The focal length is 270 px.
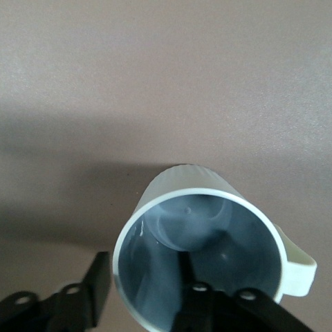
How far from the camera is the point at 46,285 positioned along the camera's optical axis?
0.234 metres

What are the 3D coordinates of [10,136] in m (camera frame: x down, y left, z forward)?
(-0.024, 0.125, 0.211)

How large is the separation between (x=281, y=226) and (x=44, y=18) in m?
0.243

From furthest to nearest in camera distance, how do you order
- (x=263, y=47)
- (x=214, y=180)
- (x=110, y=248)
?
(x=110, y=248) > (x=263, y=47) > (x=214, y=180)

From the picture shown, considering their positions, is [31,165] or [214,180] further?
[31,165]

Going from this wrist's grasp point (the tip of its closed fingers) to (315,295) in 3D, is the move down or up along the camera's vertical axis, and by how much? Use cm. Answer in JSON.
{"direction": "down", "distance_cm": 4.9}

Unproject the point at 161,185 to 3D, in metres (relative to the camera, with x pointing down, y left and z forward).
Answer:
(0.011, 0.003, 0.156)

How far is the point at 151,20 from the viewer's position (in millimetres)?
197

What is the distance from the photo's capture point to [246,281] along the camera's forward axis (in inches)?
6.08

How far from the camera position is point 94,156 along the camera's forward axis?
0.697 ft

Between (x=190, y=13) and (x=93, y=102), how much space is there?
97mm

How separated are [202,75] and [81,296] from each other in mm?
166

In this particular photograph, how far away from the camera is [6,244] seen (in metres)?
0.228

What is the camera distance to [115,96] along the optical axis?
0.669 feet

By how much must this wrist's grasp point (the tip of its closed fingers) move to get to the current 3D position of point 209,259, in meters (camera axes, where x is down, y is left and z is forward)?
(0.009, -0.046, 0.034)

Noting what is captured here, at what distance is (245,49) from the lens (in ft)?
0.650

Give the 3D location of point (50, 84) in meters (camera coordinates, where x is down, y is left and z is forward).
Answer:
(-0.062, 0.089, 0.203)

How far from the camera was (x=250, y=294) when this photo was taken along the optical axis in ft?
0.351

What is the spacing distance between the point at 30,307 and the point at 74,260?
0.428 feet

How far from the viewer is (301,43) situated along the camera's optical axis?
196 millimetres

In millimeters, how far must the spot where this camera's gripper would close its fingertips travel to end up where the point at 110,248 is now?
72

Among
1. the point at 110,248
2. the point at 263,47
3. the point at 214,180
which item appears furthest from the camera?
the point at 110,248

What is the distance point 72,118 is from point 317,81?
0.188m

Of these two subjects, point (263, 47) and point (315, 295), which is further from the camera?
point (315, 295)

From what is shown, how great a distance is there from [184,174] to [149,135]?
5.8 centimetres

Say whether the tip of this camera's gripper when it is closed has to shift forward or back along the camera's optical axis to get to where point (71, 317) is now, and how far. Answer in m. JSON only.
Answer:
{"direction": "back", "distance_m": 0.073}

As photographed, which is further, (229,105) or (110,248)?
(110,248)
